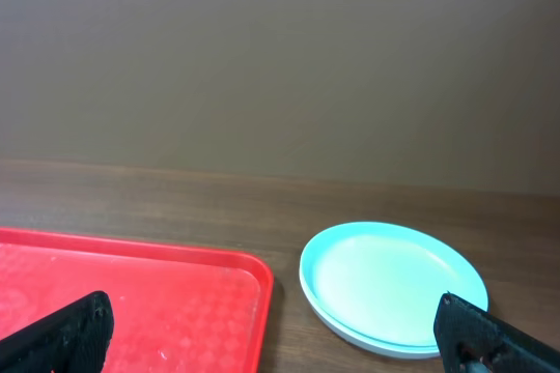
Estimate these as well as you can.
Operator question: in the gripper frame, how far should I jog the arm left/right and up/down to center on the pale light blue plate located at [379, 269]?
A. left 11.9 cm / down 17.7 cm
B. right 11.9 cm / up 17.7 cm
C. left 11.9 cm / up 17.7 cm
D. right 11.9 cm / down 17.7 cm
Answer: D. right 11.9 cm / down 17.7 cm
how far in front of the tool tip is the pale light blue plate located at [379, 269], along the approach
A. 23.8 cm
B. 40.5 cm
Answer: A. 23.8 cm
